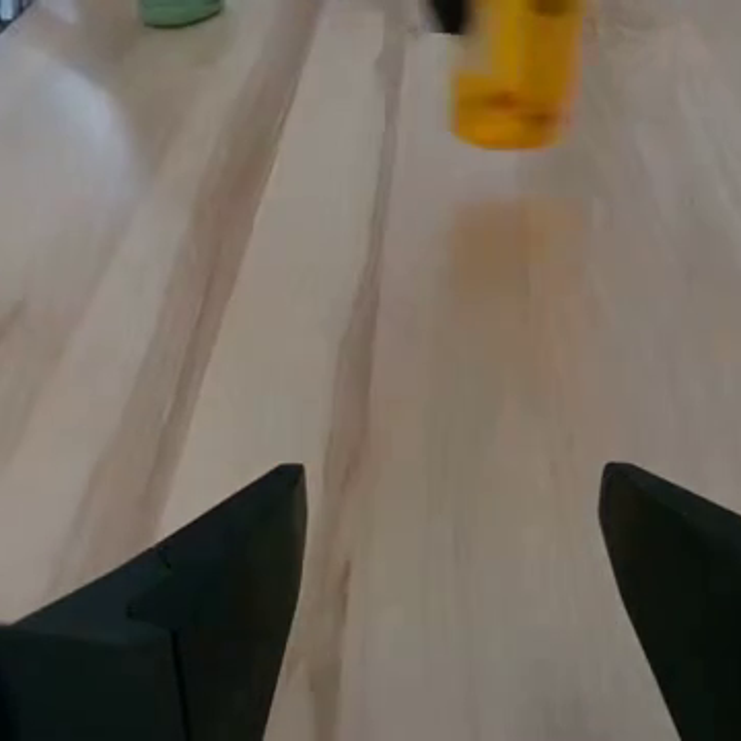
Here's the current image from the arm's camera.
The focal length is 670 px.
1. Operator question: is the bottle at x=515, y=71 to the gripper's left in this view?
no
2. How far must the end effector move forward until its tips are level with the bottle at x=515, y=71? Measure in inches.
4.7
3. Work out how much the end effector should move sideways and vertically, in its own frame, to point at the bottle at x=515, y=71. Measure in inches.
right 1.0, up 2.8
